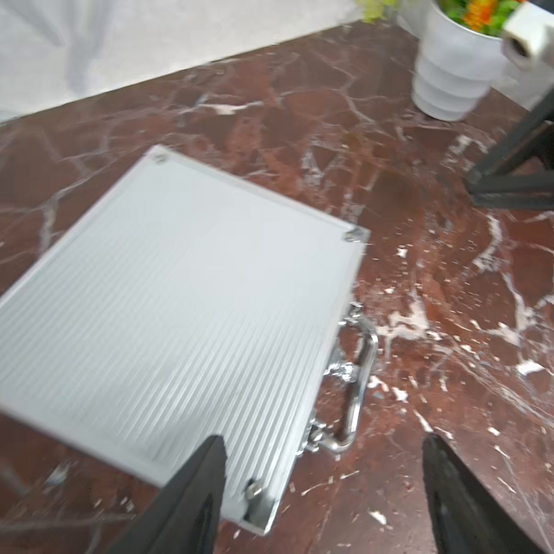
[INFO] the chrome handle z-depth (centimetres): 24
